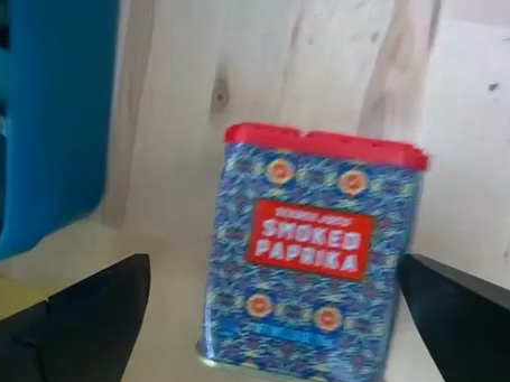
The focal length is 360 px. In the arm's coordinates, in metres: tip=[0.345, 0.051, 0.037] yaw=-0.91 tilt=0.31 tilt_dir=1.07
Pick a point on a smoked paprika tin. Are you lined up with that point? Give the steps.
Smoked paprika tin: at (321, 188)
Going straight down, the gripper lands at: (279, 265)
Offset right in the image ≈ 0.013 m
Offset up in the image ≈ 0.024 m
Image right, in the arm's axes = (cos(yaw), sin(yaw)) = (cos(-0.91), sin(-0.91)) = (0.614, -0.790)
Image up, in the arm's axes = (-sin(yaw), cos(yaw)) = (0.790, 0.614)
Move = offset right × image right + offset up × image up = 0.013 × (0.614, -0.790) + 0.024 × (0.790, 0.614) = (0.027, 0.004) m
Target = tip + move = (0.345, 0.051) + (0.027, 0.004) = (0.372, 0.055) m
Length of the move = √(0.027² + 0.004²) = 0.027 m
Lined up (within 0.02 m)? 0.027 ≥ 0.02, so no
